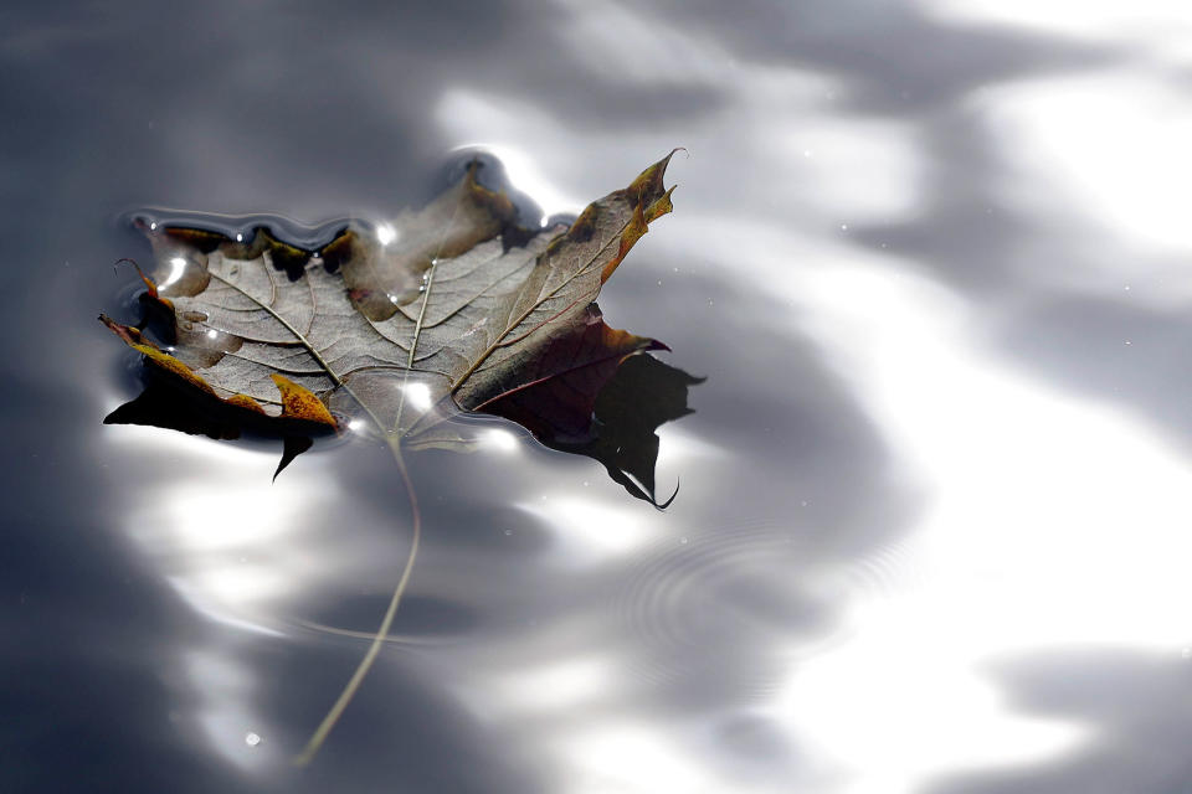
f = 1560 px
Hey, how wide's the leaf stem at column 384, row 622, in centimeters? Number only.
0.2
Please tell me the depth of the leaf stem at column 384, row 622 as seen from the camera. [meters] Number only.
0.331
